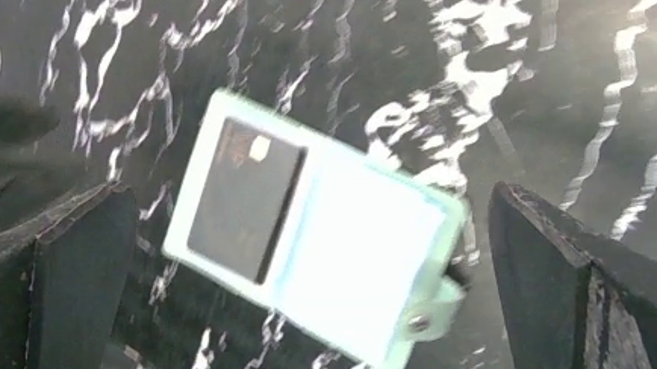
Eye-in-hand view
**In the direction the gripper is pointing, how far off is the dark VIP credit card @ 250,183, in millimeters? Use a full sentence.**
The remaining forward travel before the fingers are even with the dark VIP credit card @ 250,183 is 126 millimeters.

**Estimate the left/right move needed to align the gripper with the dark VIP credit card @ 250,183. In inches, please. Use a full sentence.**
To be in line with the dark VIP credit card @ 250,183, the fingertips should slide 1.7 inches to the left.

